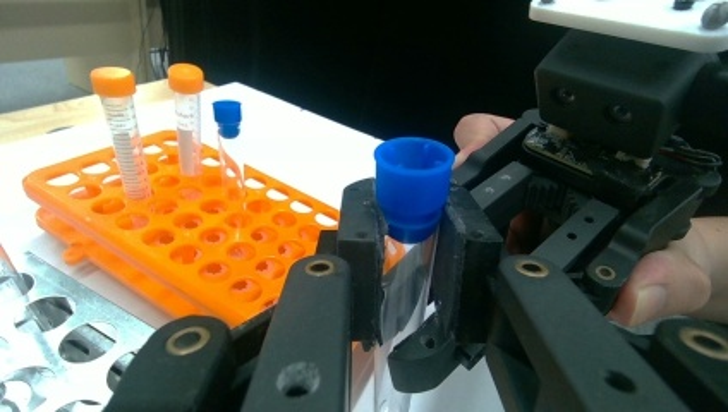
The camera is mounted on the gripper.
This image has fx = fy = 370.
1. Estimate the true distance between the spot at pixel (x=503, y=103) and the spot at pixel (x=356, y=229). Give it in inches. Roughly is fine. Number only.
39
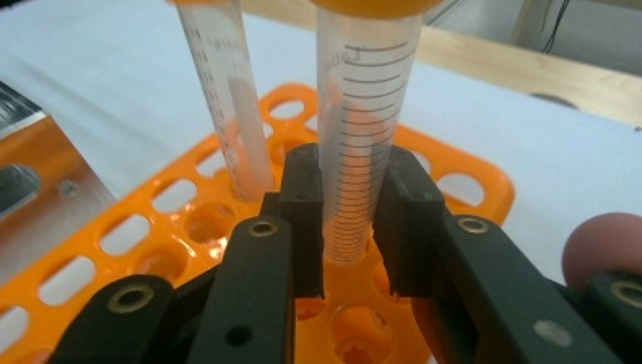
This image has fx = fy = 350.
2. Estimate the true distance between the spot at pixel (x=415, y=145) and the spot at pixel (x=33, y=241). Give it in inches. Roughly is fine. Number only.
7
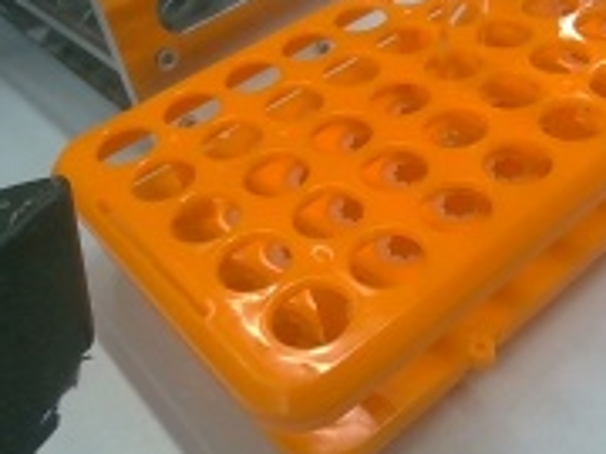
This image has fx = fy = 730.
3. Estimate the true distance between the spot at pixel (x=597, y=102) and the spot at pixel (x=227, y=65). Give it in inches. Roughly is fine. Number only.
5
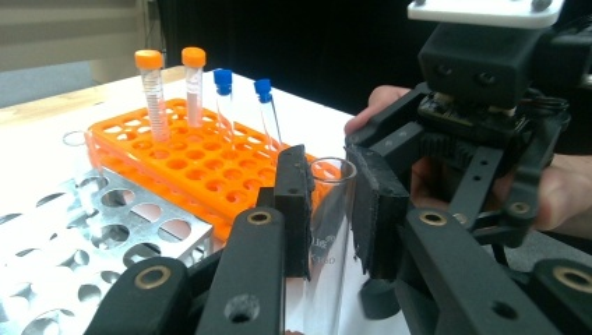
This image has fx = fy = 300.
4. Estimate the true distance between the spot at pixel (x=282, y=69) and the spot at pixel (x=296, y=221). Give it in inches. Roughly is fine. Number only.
50
